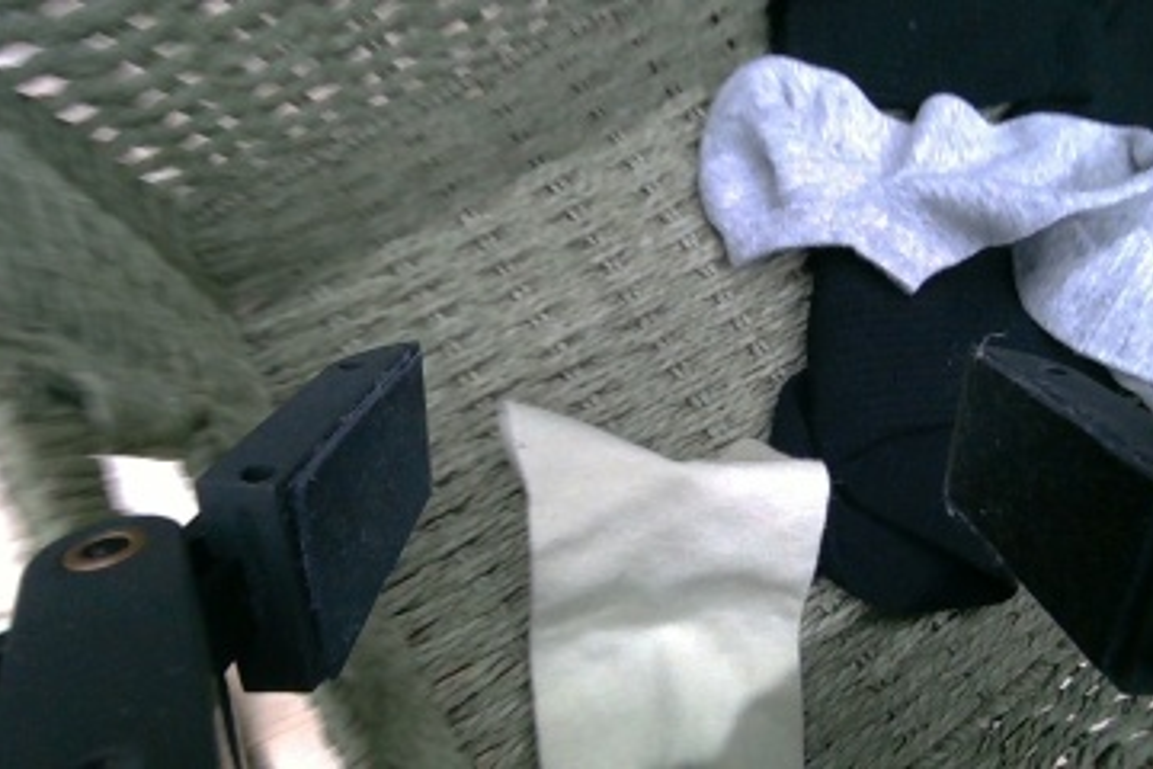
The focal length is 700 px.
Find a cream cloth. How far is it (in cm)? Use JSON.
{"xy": [670, 610], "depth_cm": 19.1}
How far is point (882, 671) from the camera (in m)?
0.205
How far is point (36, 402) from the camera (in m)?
0.097
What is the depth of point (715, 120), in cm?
21.7
